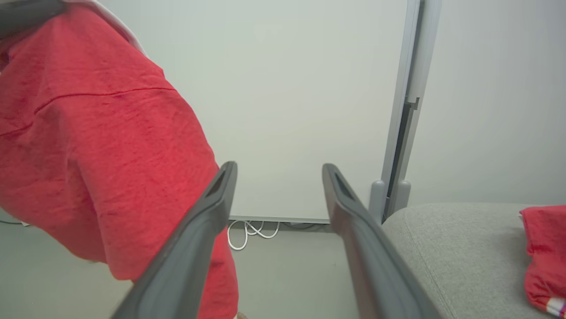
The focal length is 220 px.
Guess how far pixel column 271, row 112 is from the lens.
650 millimetres

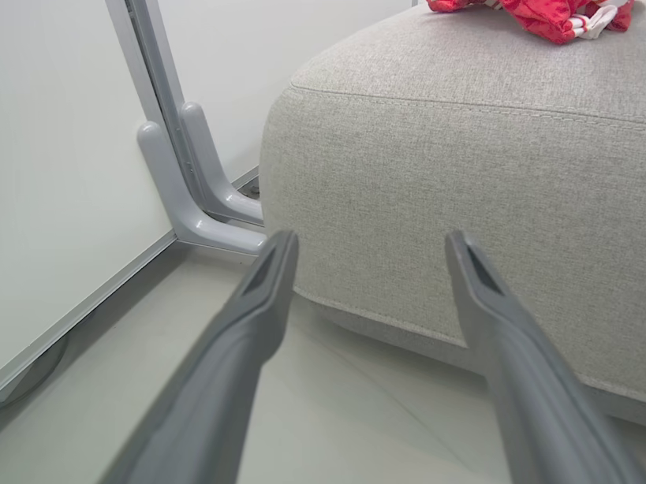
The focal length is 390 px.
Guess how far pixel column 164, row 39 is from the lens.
540 millimetres

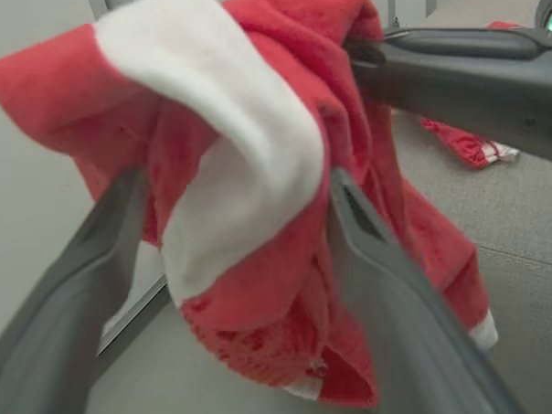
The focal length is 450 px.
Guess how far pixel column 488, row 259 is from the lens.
383 millimetres

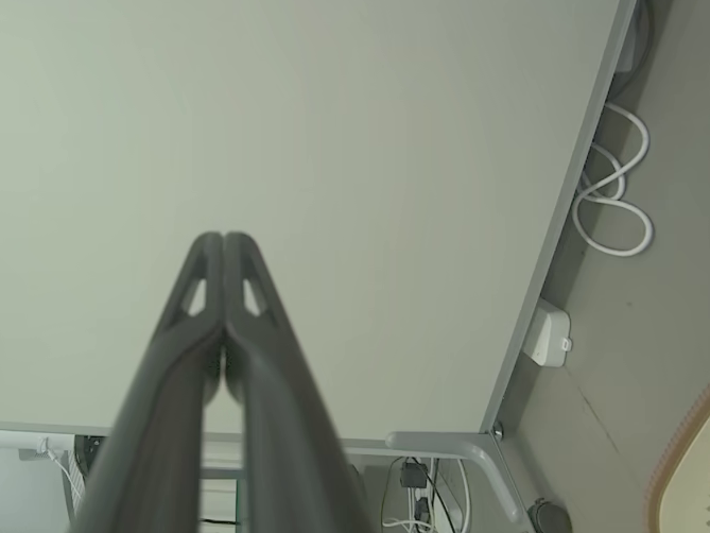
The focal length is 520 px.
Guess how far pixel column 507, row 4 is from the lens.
649 millimetres

